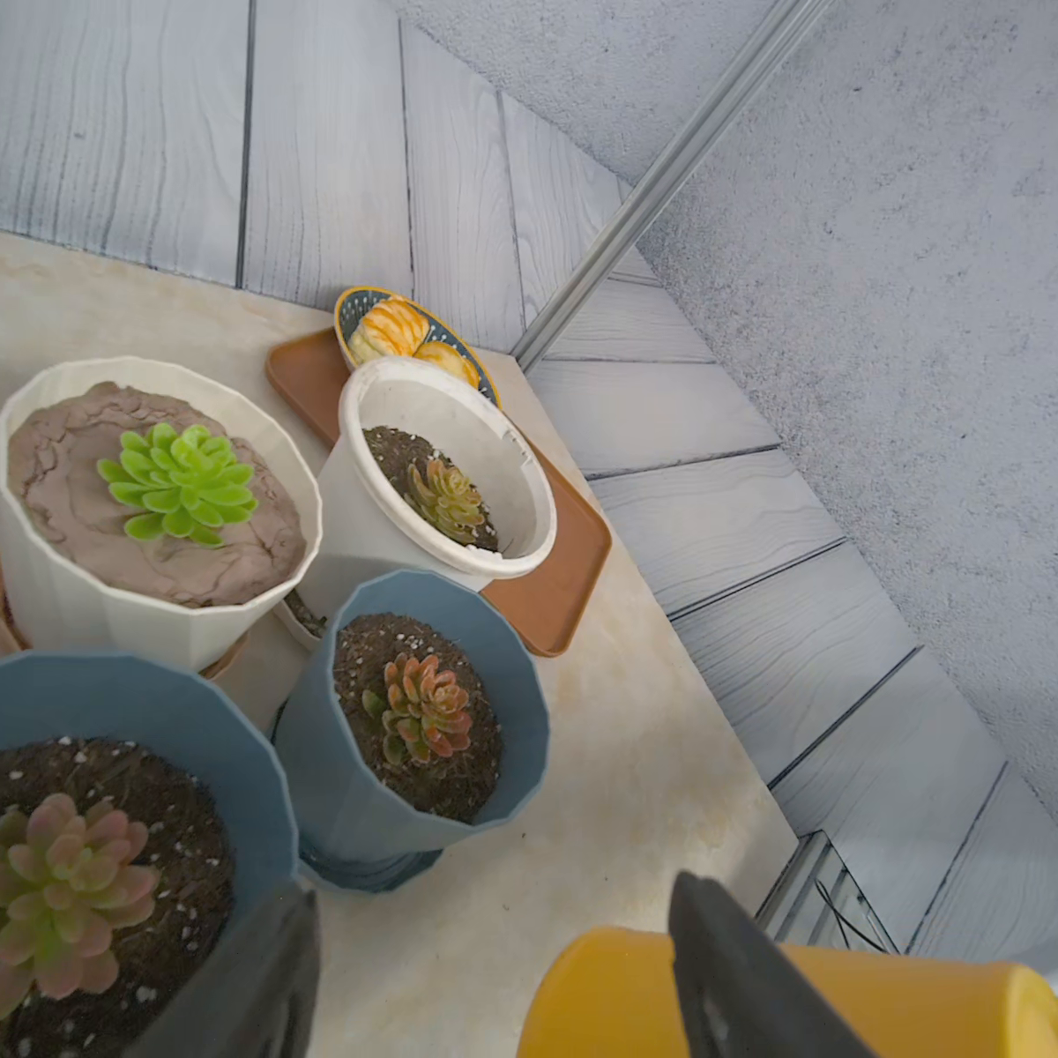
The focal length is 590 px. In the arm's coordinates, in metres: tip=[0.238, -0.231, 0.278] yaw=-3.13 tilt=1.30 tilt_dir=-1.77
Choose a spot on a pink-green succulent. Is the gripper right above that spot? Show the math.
Pink-green succulent: at (45, 902)
Where the gripper would land: below the picture
Offset right in the picture ≈ -0.049 m
Offset up in the picture ≈ 0.031 m
Picture right, in the arm's axes = (cos(yaw), sin(yaw)) = (cos(-3.13), sin(-3.13)) = (-1.000, -0.012)
Picture up, in the arm's axes = (-sin(yaw), cos(yaw)) = (0.012, -1.000)
Move = offset right * picture right + offset up * picture up = -0.049 * (-1.000, -0.012) + 0.031 * (0.012, -1.000) = (0.049, -0.030) m
New position = tip + move = (0.238, -0.231) + (0.049, -0.030) = (0.287, -0.261) m
Distance to move = sqrt(0.049^2 + (-0.030)^2) = 0.057 m
Lined up (within 0.02 m)? 0.057 >= 0.02, so no
